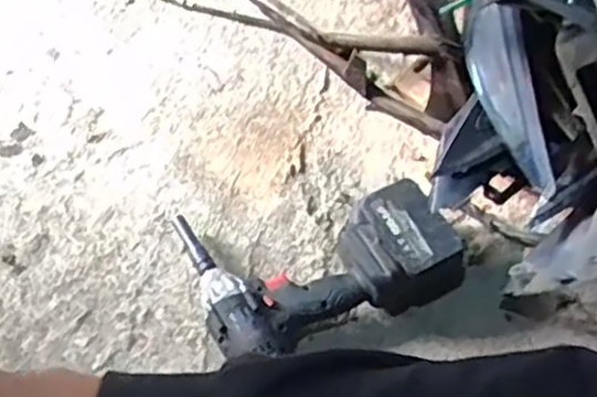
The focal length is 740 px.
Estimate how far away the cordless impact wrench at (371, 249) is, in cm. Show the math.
Edge pixels: (201, 291), (464, 247)
Physical size parallel to the image plane ~ 28.2 cm
Size in the image = sqrt((464 - 201)**2 + (291 - 247)**2) = 267 px
Depth = focal length * physical size / size in the image = 740 * 28.2 / 267 = 78.2 cm
